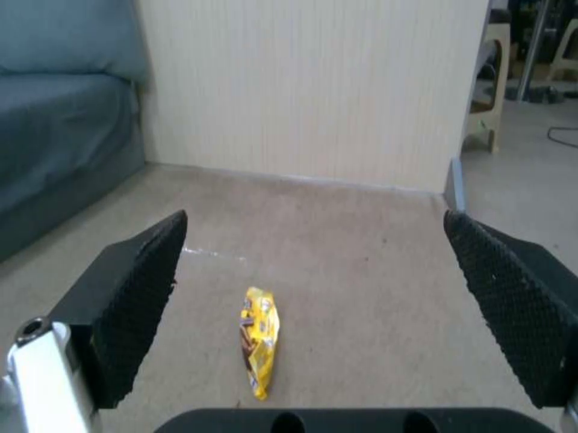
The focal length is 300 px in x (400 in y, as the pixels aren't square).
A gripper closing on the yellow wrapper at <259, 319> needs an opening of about 0.068 m.
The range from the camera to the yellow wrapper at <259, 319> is 0.609 m.
